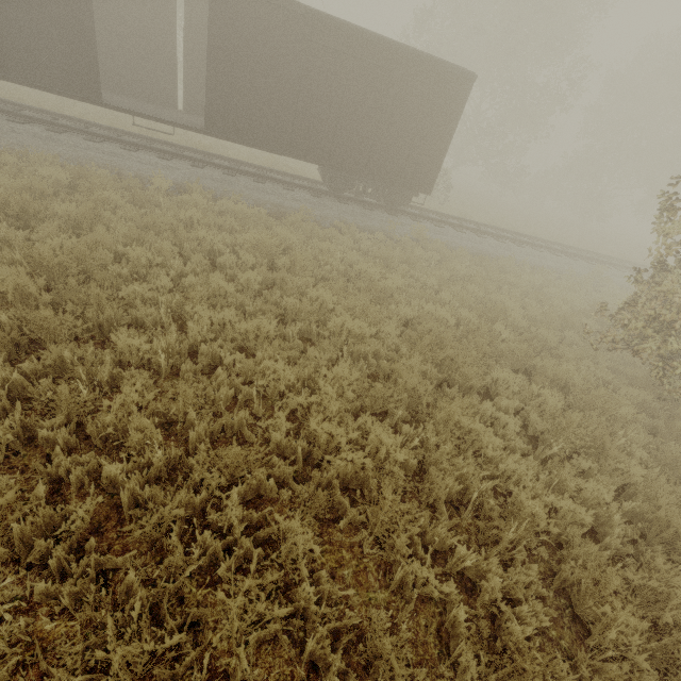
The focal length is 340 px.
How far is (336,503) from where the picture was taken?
375 cm

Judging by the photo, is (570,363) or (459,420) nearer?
(459,420)

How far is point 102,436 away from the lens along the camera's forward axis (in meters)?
3.64

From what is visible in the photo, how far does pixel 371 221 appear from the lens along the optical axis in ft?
40.9

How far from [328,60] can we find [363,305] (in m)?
7.92

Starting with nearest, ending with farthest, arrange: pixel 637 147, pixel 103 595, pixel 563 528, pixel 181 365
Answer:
pixel 103 595 → pixel 563 528 → pixel 181 365 → pixel 637 147

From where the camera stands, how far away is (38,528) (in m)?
2.76

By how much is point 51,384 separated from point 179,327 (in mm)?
2027

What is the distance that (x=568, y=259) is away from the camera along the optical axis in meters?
15.8

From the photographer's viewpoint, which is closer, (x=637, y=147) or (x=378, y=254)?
(x=378, y=254)

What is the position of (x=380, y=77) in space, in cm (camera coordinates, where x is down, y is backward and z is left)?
(-802, -1037, -121)

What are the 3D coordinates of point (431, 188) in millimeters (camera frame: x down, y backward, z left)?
(-5591, -12555, -3354)

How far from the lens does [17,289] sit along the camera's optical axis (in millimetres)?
4605

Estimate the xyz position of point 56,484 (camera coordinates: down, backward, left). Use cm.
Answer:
(138, -325, 271)

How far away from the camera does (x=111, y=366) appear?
4.18 m

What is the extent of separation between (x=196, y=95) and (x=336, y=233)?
8206 mm

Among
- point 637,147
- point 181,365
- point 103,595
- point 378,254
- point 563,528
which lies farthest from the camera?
point 637,147

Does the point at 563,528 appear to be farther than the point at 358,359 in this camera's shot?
No

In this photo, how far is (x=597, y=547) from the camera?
143 inches

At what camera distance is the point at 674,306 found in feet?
21.6

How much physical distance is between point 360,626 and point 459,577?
1.20 meters

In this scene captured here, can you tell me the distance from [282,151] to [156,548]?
11344 millimetres

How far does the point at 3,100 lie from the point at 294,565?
17.0m
